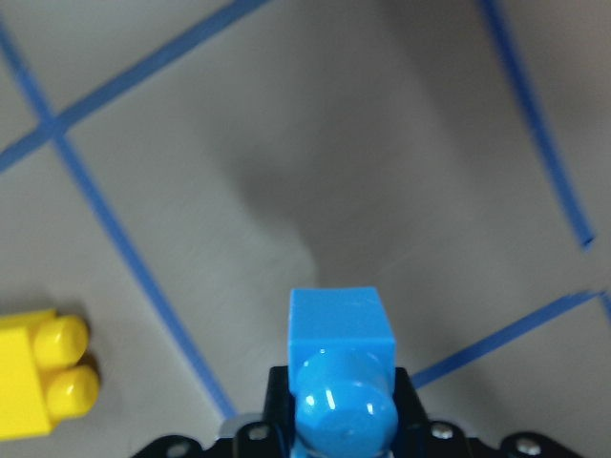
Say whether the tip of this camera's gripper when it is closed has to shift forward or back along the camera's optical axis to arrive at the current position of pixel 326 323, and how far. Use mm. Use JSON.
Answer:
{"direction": "back", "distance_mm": 21}

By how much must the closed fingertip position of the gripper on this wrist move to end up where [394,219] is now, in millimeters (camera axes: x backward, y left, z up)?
(-112, -41, 64)

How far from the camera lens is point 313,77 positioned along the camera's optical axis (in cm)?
26.3

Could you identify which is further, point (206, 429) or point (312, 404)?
point (206, 429)

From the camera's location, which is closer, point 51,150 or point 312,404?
point 312,404

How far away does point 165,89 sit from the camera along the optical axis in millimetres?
268

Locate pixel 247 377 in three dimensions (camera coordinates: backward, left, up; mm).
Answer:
(-292, 40, -97)

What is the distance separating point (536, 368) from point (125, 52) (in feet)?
1.05

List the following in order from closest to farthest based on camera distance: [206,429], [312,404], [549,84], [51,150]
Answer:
[312,404]
[549,84]
[51,150]
[206,429]

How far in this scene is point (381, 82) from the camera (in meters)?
0.26

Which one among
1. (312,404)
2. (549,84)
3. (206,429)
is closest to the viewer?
(312,404)

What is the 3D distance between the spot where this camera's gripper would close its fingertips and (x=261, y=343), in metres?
0.14

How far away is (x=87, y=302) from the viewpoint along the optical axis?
0.955 ft

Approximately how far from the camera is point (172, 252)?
0.925 ft

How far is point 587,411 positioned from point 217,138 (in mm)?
292

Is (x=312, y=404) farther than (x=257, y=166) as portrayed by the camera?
No

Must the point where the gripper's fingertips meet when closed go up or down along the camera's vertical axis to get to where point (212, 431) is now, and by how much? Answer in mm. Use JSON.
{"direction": "down", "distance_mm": 78}

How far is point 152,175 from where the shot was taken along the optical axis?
275 mm

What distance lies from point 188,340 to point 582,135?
10.73 inches

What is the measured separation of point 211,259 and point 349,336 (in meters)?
0.17

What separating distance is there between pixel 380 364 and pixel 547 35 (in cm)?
22.4

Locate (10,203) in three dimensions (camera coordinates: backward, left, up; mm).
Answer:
(-282, 190, 17)

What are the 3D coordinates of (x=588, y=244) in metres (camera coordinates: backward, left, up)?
(-0.269, -0.171, -0.008)

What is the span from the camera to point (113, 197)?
278 millimetres

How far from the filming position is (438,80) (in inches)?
10.23

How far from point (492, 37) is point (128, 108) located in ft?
0.72

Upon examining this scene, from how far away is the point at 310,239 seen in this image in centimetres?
27.7
